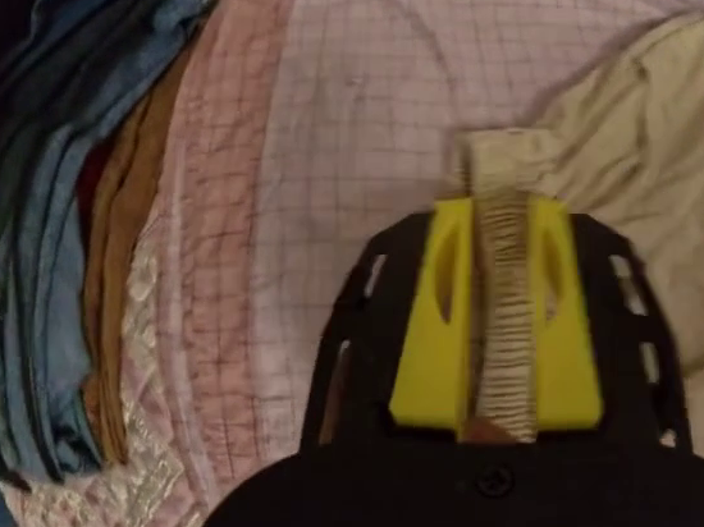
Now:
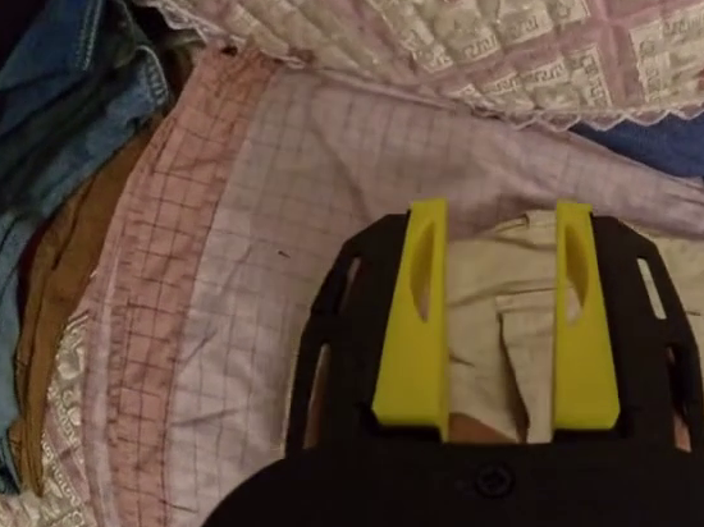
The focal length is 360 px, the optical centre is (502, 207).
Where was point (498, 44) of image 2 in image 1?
out of view
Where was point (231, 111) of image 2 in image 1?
out of view
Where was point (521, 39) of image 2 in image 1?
out of view
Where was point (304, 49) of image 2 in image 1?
out of view
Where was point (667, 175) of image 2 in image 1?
out of view
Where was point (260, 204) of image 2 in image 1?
[323, 45]
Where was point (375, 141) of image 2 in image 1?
out of view
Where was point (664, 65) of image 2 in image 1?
out of view
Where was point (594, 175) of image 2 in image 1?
out of view
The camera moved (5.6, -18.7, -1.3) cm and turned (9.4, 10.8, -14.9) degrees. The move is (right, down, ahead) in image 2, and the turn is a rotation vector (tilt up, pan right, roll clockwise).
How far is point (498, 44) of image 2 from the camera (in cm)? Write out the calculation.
Same point in image 1: out of view, so can't triangulate
Depth by eye ~ 40.7 cm
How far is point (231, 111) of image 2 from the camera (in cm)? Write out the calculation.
Same point in image 1: out of view, so can't triangulate
Depth by eye ~ 38.8 cm
